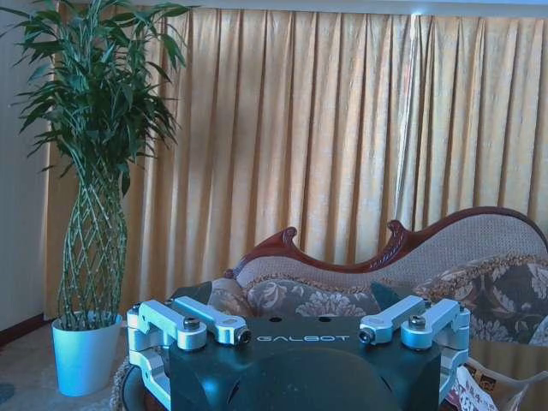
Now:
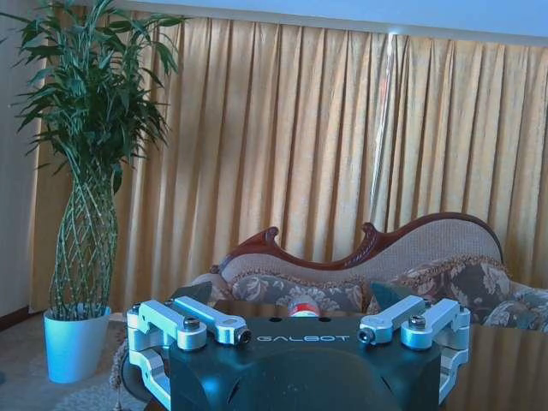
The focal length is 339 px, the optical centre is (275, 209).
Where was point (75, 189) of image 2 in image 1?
[81, 192]
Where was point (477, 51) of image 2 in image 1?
[511, 29]
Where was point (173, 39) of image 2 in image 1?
[181, 33]
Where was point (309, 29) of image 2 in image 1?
[324, 14]
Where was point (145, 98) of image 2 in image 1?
[151, 93]
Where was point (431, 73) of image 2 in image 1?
[459, 55]
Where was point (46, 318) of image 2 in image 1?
[54, 328]
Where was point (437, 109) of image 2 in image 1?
[467, 94]
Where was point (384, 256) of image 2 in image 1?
[413, 257]
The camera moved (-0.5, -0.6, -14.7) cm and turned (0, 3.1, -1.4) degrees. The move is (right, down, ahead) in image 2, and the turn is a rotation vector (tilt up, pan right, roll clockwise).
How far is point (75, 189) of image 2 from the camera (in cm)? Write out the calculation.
Match in image 1: (81, 192)
Lens distortion: small
With the camera's turn undone = (81, 192) rotated by (0, -3.1, 1.4) degrees = (56, 186)
Shift in x = 56 - 75 = -19 px
Pixels from centre = 56 - 275 = -219 px
Depth = (focal length * move right - pixels from centre * move ahead) / shift = (339 * (-0.5) - (-219) * (-14.7)) / (-19) = (-169.5 - 3219.3) / (-19) = -3388.8 / (-19) = 178.4 cm
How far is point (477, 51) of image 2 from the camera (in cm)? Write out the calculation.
Match in image 1: (511, 29)
Lens distortion: small
With the camera's turn undone = (511, 29) rotated by (0, -3.1, 1.4) degrees = (489, 41)
Shift in x = 489 - 477 = 12 px
Pixels from centre = 489 - 275 = 214 px
Depth = (focal length * move right - pixels from centre * move ahead) / shift = (339 * (-0.5) - 214 * (-14.7)) / 12 = (-169.5 - (-3145.8)) / 12 = 2976.3 / 12 = 248.0 cm
